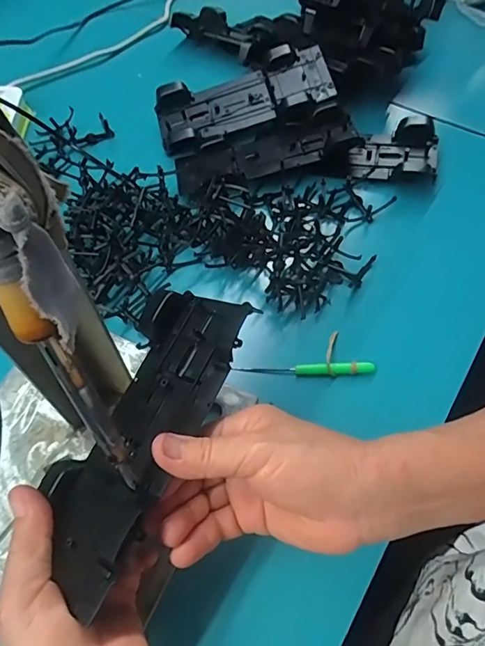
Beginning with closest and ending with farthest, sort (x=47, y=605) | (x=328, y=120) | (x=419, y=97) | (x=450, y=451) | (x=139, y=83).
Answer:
(x=47, y=605)
(x=450, y=451)
(x=328, y=120)
(x=139, y=83)
(x=419, y=97)

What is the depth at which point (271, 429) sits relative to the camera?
0.866 feet

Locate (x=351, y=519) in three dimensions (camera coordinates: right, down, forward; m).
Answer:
(0.057, 0.103, 0.248)

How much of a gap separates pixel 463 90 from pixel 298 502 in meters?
0.74

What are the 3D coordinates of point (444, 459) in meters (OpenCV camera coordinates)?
(0.111, 0.076, 0.263)

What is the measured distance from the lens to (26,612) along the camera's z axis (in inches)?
9.08

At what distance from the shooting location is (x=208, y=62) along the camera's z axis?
0.59m

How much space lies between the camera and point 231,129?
1.687 ft

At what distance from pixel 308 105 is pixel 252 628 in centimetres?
47.1

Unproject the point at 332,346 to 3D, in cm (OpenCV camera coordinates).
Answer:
(7.5, 1.9, 39.5)

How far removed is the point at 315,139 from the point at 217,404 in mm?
301

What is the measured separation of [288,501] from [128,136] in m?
0.45

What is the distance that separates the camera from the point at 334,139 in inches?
18.61

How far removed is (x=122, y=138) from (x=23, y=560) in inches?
17.51

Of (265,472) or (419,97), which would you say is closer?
(265,472)

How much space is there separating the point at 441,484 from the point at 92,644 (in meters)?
0.20

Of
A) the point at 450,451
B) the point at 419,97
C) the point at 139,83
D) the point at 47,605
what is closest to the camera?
the point at 47,605

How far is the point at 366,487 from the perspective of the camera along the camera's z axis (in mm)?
246

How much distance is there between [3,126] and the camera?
0.17 m

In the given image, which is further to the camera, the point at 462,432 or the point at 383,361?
the point at 383,361

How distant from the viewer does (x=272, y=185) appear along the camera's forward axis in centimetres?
48.1

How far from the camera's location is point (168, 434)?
265 millimetres
